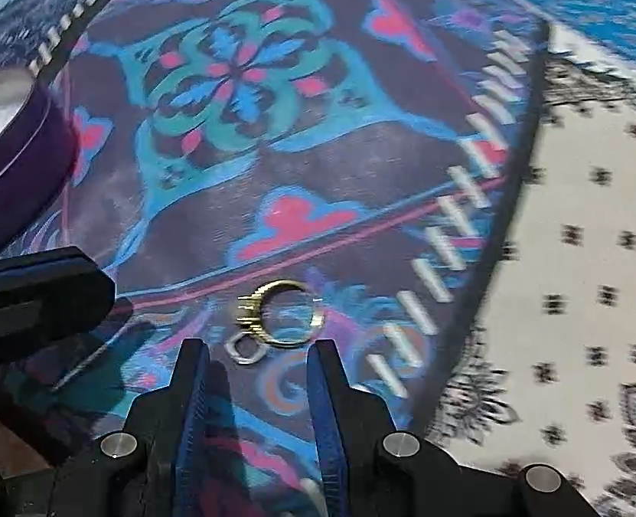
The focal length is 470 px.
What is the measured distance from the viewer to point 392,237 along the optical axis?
136mm

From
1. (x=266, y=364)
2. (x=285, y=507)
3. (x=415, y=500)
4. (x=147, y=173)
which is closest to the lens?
(x=415, y=500)

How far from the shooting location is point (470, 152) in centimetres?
13.8

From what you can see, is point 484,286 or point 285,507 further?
point 484,286

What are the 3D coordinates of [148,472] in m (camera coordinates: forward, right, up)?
(0.070, -0.027, -0.036)

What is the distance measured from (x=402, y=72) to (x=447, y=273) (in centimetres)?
6.9

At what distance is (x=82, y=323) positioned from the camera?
107 millimetres

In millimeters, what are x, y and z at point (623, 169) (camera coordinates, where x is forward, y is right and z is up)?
(133, 104, 28)

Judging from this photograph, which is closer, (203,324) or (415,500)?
(415,500)

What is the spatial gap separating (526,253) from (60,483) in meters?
0.13

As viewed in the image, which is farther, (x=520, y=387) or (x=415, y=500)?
(x=520, y=387)

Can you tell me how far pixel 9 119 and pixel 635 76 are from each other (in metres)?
0.26

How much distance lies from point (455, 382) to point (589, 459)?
49 mm

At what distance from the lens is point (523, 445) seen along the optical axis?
0.11 meters

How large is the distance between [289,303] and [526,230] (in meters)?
0.07

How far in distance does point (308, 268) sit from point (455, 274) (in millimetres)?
43

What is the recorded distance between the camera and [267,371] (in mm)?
126

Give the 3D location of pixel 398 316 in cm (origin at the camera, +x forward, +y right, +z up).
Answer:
(13.1, 2.3, -1.6)

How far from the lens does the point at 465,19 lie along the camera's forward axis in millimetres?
168

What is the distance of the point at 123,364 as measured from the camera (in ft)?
0.41

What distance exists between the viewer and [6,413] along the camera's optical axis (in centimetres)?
11.2

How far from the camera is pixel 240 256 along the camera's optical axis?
5.42 inches

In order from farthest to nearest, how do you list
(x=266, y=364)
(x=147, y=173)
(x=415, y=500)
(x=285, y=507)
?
(x=147, y=173) → (x=266, y=364) → (x=285, y=507) → (x=415, y=500)
